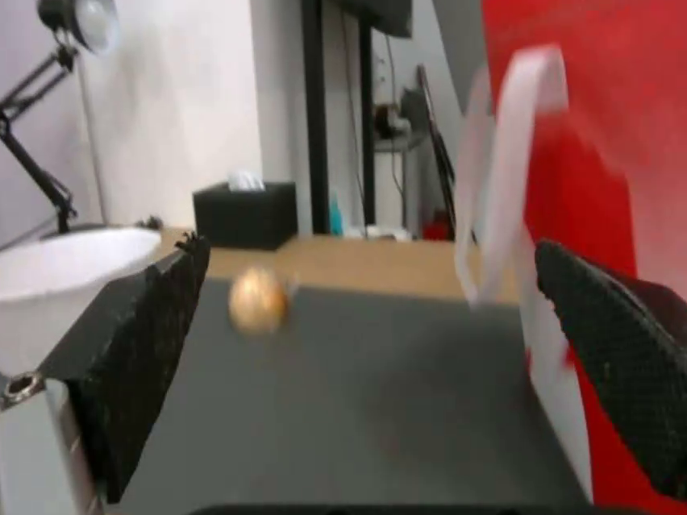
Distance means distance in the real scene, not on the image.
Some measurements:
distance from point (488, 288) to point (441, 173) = 113 inches
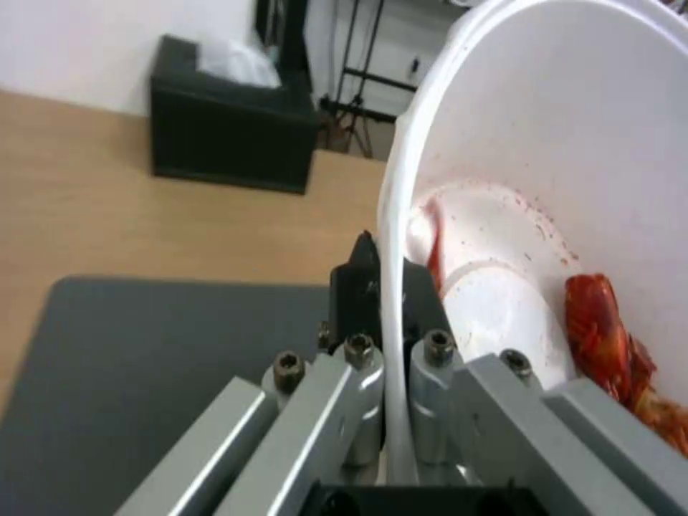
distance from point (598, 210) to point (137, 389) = 13 inches
